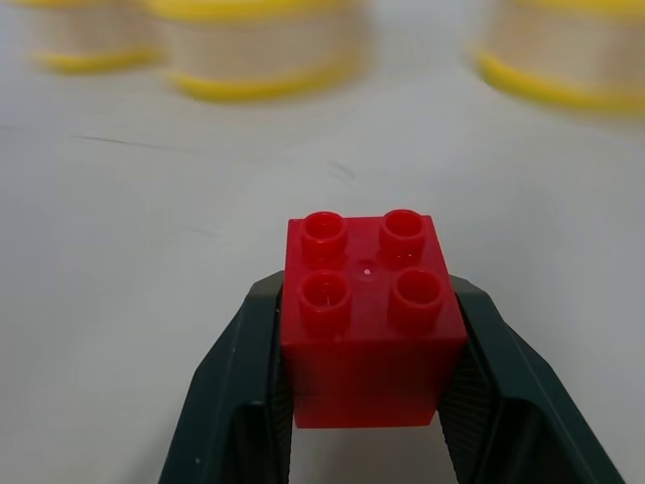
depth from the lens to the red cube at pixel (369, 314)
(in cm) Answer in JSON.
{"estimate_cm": 6.7}
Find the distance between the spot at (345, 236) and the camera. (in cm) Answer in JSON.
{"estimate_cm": 7.5}
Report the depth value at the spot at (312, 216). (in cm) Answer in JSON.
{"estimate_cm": 7.8}
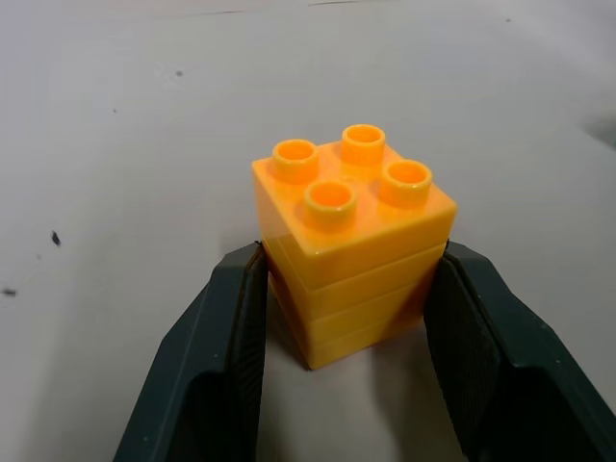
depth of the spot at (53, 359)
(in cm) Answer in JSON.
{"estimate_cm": 9.0}
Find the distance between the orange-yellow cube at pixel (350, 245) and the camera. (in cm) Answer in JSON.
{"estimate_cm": 6.8}
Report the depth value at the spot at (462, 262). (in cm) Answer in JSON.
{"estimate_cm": 7.8}
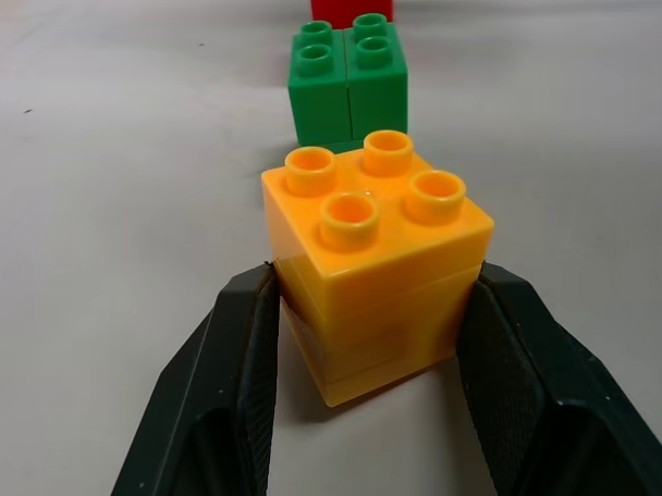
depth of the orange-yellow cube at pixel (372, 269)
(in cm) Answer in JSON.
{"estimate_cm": 7.0}
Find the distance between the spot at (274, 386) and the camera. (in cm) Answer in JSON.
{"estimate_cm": 9.1}
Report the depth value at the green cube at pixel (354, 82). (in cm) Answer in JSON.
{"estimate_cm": 12.0}
